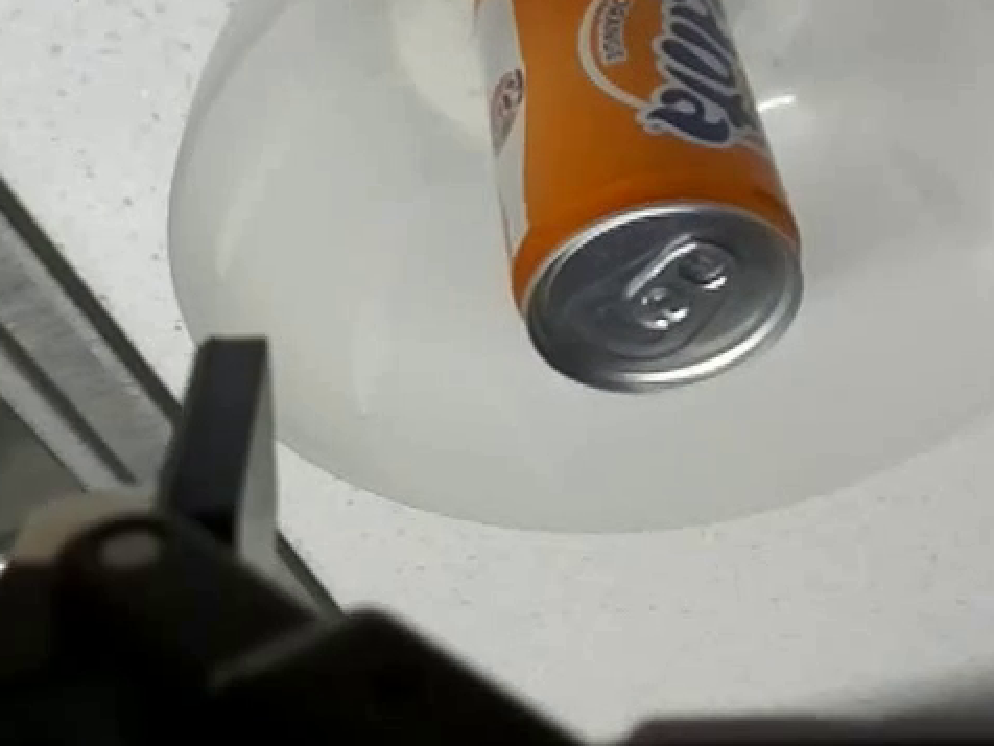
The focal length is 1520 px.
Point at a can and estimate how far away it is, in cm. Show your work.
Pixel: (637, 180)
Edge pixels: (498, 183), (754, 100)
Size in pixels = √((754 − 498)² + (183 − 100)²) = 269 px
True size ≈ 5.4 cm
Distance from the camera = focal length × true size / size in pixels = 1520 × 5.4 / 269 = 30.5 cm
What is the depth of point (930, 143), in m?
0.371
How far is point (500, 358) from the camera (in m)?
0.393
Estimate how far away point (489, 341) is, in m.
0.394
